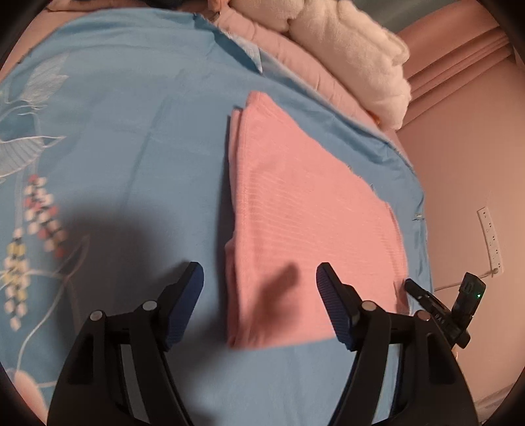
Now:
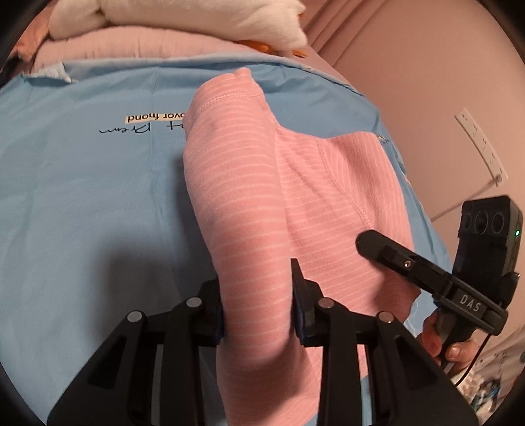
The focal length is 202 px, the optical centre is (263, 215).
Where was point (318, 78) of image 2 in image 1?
[401, 160]
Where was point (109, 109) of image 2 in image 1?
[307, 132]
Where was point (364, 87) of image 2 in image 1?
[413, 161]
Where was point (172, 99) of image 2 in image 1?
[337, 147]
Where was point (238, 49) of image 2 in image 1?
[369, 121]
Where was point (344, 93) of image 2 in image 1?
[409, 174]
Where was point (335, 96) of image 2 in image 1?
[405, 176]
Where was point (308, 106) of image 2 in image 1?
[391, 180]
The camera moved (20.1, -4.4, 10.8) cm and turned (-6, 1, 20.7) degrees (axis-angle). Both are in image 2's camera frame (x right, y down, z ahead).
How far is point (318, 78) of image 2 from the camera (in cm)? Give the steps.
In image 1: (401, 160)
Lens distortion: too large to triangulate
Depth by eye ≈ 39.2 cm
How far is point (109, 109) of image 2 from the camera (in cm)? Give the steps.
In image 1: (307, 132)
Lens distortion: too large to triangulate
Depth by eye ≈ 17.2 cm
